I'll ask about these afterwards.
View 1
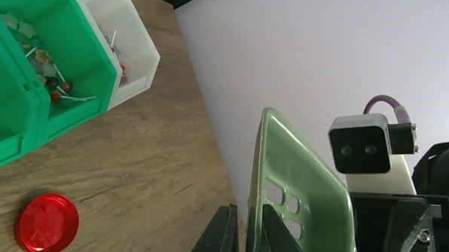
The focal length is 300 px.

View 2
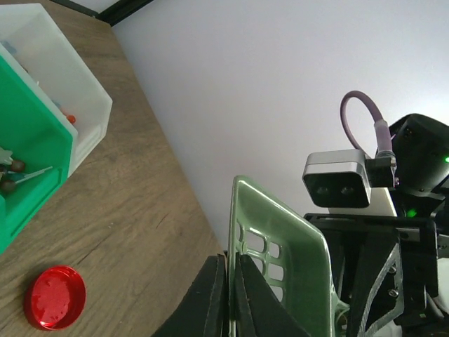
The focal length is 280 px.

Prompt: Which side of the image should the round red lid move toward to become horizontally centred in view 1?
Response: right

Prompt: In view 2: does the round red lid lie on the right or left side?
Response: left

